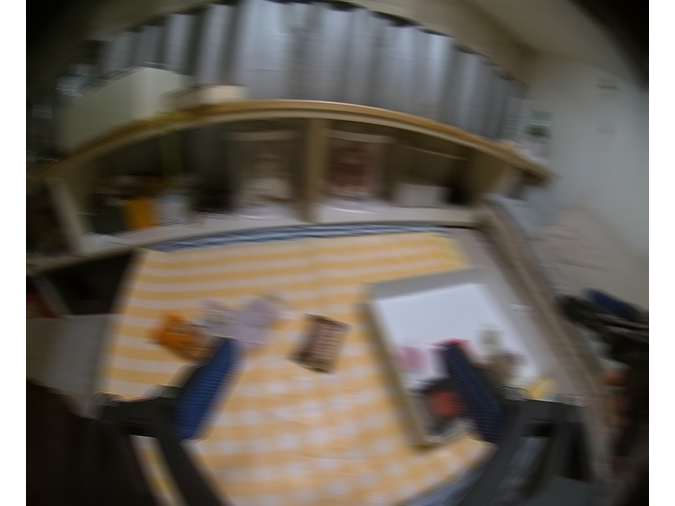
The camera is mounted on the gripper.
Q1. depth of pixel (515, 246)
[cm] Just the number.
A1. 56.3

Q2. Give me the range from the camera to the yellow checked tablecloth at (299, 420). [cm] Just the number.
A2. 26.7

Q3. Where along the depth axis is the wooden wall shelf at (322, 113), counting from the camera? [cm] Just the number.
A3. 40.3

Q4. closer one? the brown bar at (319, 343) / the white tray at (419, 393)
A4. white tray

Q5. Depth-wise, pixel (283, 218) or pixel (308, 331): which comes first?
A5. pixel (308, 331)

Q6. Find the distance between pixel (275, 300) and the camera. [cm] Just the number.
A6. 38.9

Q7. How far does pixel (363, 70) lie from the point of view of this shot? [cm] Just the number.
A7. 58.2

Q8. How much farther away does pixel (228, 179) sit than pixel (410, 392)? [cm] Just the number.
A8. 40.0

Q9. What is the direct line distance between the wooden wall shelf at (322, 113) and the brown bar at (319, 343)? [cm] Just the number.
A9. 41.7

